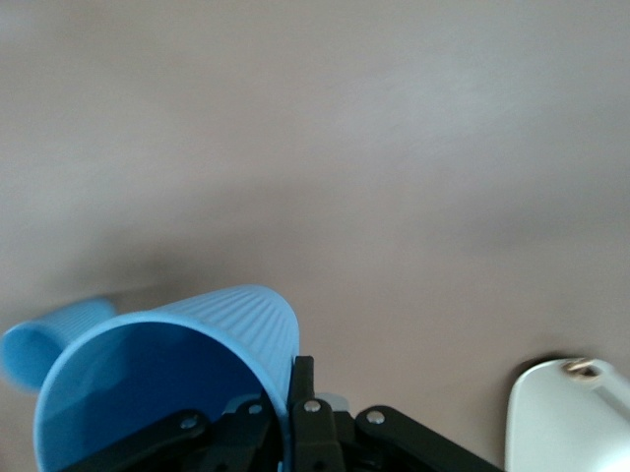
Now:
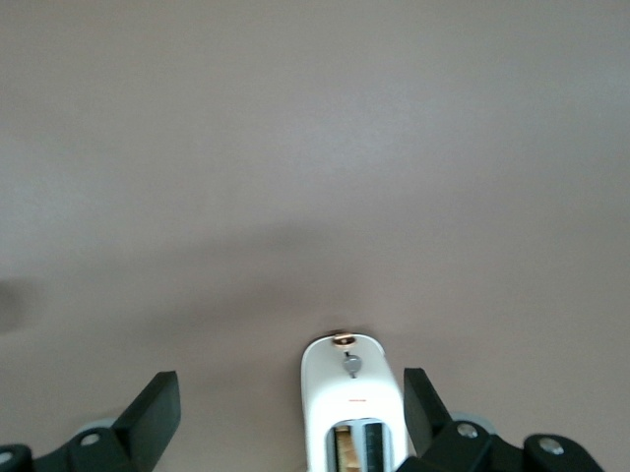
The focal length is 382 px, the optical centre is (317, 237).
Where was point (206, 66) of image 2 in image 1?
[419, 9]
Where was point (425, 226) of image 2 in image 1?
out of view
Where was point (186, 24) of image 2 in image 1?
out of view
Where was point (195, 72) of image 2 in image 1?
[404, 18]
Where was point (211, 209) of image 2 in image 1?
[411, 203]
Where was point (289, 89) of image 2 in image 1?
[531, 40]
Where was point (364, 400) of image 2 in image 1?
out of view
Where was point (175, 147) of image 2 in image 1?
[370, 123]
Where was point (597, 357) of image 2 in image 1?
out of view
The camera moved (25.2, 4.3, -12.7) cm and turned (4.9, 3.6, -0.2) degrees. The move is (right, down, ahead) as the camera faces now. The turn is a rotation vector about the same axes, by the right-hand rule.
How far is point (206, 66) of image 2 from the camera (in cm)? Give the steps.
In image 1: (419, 9)
Lens distortion: small
Corrected for the turn = (419, 9) rotated by (-4.9, -3.6, 0.2) degrees = (390, 54)
Shift in x = 390 - 206 = 184 px
Pixels from centre = 390 - 317 = 73 px
Depth = (focal length * move right - pixels from centre * move ahead) / shift = (382 * 25.2 - 73 * (-12.7)) / 184 = (9626.4 - (-927.1)) / 184 = 10553.5 / 184 = 57.4 cm
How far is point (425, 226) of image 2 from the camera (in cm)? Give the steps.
In image 1: out of view, so can't triangulate
Depth by eye: about 61.4 cm
